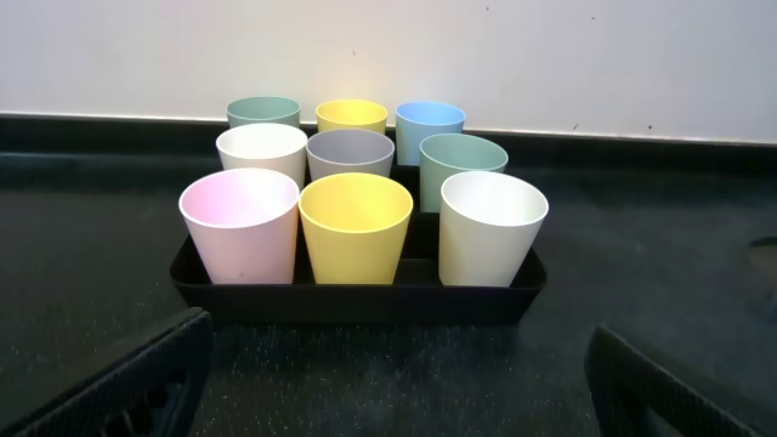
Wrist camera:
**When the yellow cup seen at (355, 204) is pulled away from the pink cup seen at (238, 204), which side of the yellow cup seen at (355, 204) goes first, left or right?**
Right

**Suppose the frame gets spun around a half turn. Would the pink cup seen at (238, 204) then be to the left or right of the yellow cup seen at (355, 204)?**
Right

